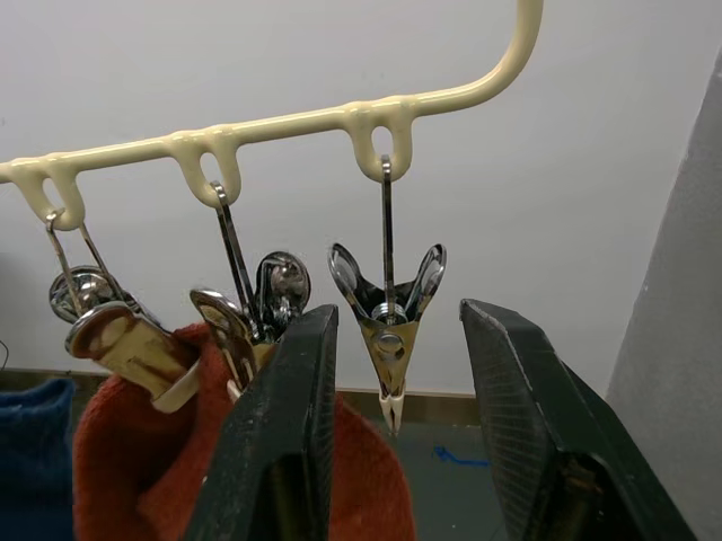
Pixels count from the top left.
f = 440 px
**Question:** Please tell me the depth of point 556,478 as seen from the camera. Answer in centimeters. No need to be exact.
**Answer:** I'd estimate 6 centimeters.

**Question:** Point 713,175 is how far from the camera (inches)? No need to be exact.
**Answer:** The depth is 23 inches.

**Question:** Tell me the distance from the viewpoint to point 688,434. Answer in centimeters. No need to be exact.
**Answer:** Its depth is about 67 centimeters.

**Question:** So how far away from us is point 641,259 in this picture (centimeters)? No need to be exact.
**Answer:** The camera is 80 centimeters from point 641,259.

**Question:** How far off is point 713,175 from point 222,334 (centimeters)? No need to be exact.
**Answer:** Just about 71 centimeters.

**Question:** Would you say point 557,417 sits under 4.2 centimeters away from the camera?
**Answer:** no

